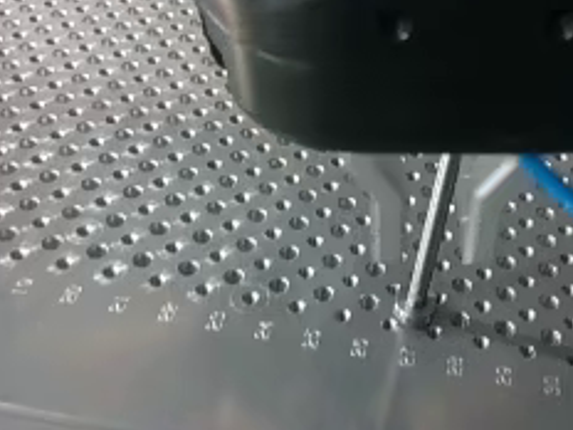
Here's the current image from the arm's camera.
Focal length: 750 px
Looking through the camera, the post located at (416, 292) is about 12 in away.
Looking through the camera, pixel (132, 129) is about 16 in away.
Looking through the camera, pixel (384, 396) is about 11 in away.
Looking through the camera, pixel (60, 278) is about 13 in away.
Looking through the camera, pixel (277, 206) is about 15 in away.
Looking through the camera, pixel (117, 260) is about 13 in away.
